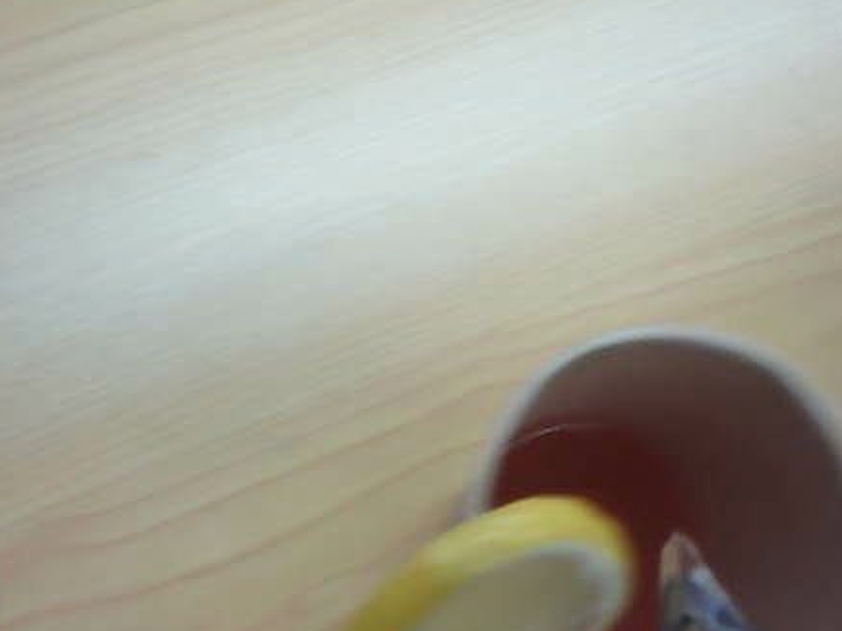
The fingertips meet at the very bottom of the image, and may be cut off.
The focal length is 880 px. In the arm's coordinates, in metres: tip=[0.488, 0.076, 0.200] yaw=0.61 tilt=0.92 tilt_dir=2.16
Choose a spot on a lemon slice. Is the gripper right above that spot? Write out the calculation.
Lemon slice: at (482, 610)
Going straight down, the gripper lands at: (328, 615)
Gap right in the image ≈ 0.023 m
Gap up in the image ≈ 0.001 m
Image right, in the arm's axes = (cos(yaw), sin(yaw)) = (cos(0.61), sin(0.61)) = (0.820, 0.573)
Image up, in the arm's axes = (-sin(yaw), cos(yaw)) = (-0.573, 0.820)
Move = gap right * image right + gap up * image up = 0.023 * (0.820, 0.573) + 0.001 * (-0.573, 0.820) = (0.018, 0.014) m
Target = tip + move = (0.488, 0.076) + (0.018, 0.014) = (0.506, 0.090) m
Length of the move = sqrt(0.018^2 + 0.014^2) = 0.023 m
Lined up (within 0.02 m)? 0.023 >= 0.02, so no
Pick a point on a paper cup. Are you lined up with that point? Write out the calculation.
Paper cup: at (819, 496)
Going straight down, the gripper lands at: (328, 615)
Gap right in the image ≈ 0.089 m
Gap up in the image ≈ 0.023 m
Image right, in the arm's axes = (cos(yaw), sin(yaw)) = (cos(0.61), sin(0.61)) = (0.820, 0.573)
Image up, in the arm's axes = (-sin(yaw), cos(yaw)) = (-0.573, 0.820)
Move = gap right * image right + gap up * image up = 0.089 * (0.820, 0.573) + 0.023 * (-0.573, 0.820) = (0.060, 0.070) m
Target = tip + move = (0.488, 0.076) + (0.060, 0.070) = (0.548, 0.146) m
Length of the move = sqrt(0.060^2 + 0.070^2) = 0.092 m
Lined up (within 0.02 m)? 0.092 >= 0.02, so no
